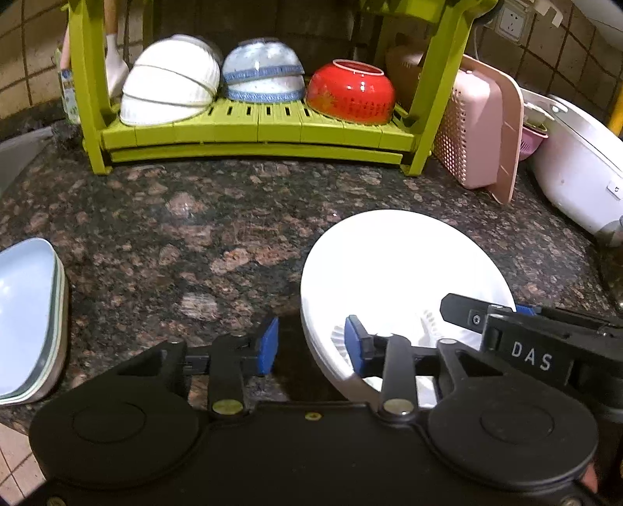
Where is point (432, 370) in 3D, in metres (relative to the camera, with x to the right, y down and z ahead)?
(0.040, 0.040, 0.089)

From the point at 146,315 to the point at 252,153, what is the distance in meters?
0.21

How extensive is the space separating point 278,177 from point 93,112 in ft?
0.76

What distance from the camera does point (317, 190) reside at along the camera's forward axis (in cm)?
30.5

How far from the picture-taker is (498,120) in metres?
0.27

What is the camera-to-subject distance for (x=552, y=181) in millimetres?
374

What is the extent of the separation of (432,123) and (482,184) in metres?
0.13

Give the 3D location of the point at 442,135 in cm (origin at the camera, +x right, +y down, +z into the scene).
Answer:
(17.8, -16.5, 35.6)

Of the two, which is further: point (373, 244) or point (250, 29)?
point (250, 29)

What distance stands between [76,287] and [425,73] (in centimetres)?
42.5

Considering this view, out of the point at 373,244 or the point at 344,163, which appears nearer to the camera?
the point at 373,244

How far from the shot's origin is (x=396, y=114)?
0.37 meters

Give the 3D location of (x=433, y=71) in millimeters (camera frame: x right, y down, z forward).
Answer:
(137, -210, 268)

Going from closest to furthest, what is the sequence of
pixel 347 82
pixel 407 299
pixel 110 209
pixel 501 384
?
1. pixel 501 384
2. pixel 407 299
3. pixel 110 209
4. pixel 347 82

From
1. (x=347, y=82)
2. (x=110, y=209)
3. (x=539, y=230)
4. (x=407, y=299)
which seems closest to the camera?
(x=407, y=299)

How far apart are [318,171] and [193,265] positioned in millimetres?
186

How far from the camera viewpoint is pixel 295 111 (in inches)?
12.92

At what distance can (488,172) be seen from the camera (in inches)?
13.27

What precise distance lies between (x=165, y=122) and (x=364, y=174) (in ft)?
0.79

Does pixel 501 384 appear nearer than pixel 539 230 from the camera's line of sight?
Yes

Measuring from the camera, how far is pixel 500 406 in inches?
2.02

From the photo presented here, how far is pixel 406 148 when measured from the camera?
1.093 ft

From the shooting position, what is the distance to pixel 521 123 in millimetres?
238
